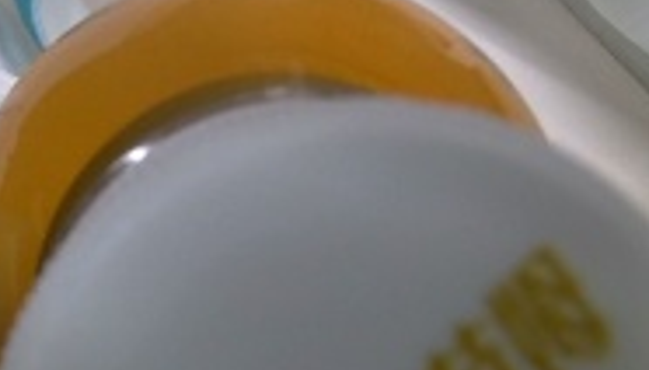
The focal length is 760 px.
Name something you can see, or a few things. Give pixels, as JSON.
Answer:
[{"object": "orange bottle", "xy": [197, 82]}]

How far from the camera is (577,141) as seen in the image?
296 millimetres

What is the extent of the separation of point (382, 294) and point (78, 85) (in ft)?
0.139

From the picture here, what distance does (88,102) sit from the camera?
0.082 m

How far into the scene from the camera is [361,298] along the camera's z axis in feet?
0.208

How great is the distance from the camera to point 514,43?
0.290 meters

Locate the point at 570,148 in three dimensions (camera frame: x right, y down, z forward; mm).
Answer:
(86, -13, 296)

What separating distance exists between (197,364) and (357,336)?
0.013 metres

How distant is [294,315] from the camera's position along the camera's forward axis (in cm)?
6.2

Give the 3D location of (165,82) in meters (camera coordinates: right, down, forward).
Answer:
(-0.018, -0.012, 0.083)

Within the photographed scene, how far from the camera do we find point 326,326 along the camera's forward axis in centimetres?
6.3

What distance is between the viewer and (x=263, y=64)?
85 mm

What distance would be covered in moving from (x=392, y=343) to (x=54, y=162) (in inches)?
1.69

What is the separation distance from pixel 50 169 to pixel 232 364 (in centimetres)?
3.5

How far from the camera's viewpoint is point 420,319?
0.064 m
